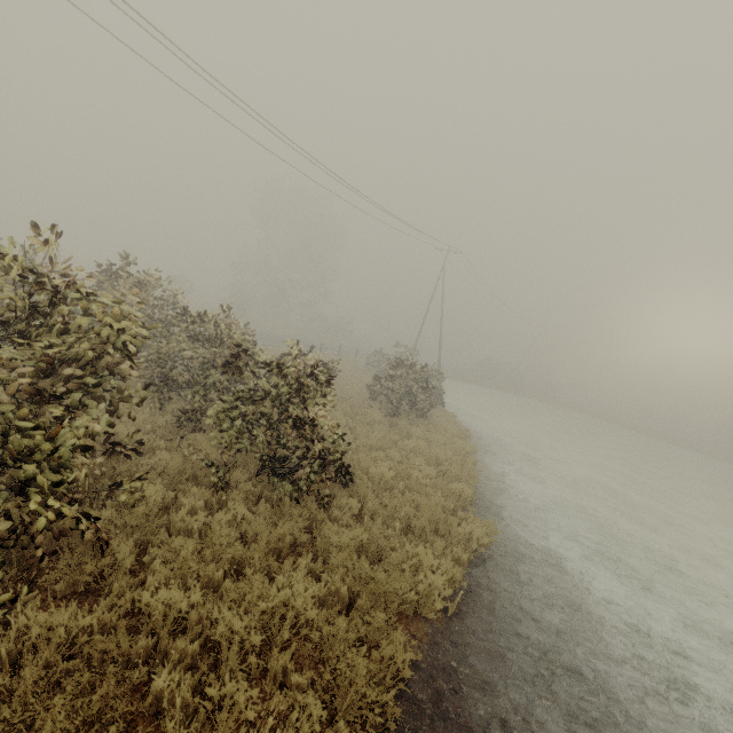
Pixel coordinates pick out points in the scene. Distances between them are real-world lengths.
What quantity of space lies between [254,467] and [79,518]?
3773 millimetres

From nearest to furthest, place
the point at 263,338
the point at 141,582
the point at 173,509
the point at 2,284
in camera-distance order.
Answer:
1. the point at 2,284
2. the point at 141,582
3. the point at 173,509
4. the point at 263,338

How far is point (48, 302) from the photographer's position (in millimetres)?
4125

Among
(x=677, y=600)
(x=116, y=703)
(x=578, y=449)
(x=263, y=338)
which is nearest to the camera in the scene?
(x=116, y=703)

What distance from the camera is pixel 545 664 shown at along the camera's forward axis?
5340mm

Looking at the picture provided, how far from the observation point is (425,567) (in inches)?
235

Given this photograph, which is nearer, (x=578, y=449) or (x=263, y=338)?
(x=578, y=449)

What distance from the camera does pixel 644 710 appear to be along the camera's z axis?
508cm

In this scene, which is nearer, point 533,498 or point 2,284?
point 2,284

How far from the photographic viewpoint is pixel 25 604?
3916 mm

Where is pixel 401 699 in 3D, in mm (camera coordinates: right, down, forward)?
(400, 3809, 4195)

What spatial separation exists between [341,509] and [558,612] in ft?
14.3

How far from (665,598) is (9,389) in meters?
12.4

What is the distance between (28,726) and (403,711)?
11.3ft

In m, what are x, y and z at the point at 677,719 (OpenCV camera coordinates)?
(4.33, 4.93, 5.11)

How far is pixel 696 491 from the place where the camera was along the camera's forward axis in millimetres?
22078

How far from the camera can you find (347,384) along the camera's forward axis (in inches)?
801

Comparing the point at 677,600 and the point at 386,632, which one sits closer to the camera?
the point at 386,632

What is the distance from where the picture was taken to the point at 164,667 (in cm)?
378

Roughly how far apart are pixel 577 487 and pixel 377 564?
12.4 meters
